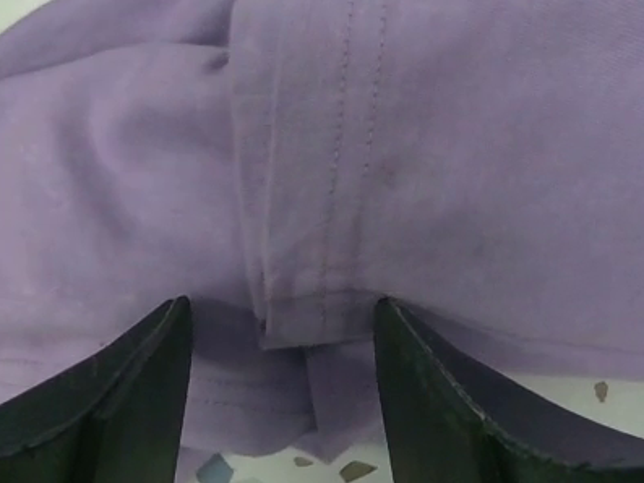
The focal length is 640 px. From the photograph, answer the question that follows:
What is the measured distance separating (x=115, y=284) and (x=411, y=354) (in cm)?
7.8

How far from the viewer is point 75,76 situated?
15.5 cm

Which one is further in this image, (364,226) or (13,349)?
(13,349)

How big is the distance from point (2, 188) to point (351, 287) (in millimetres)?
93

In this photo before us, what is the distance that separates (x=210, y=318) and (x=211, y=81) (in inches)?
2.19

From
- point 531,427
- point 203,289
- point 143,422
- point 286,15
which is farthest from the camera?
point 203,289

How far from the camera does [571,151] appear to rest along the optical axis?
12.7 cm

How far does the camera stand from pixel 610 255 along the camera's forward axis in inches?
5.23

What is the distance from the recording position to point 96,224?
0.151 meters

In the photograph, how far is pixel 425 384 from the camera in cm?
9.5

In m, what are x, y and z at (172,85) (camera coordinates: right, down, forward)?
(-0.034, -0.036, 0.143)

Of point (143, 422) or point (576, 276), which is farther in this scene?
point (576, 276)

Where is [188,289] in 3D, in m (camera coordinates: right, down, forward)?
(-0.032, 0.011, 0.151)

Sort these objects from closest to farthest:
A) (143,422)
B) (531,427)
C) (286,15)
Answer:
(531,427) < (143,422) < (286,15)

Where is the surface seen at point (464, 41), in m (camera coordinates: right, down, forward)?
(0.027, -0.038, 0.121)

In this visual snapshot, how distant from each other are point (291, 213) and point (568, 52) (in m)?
0.062

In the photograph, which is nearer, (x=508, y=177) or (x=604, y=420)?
(x=508, y=177)

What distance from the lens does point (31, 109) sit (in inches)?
6.14

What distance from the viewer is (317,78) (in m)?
0.124

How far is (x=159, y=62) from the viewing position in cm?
14.6

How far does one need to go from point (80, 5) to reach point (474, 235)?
0.375 ft

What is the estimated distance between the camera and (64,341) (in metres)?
0.157
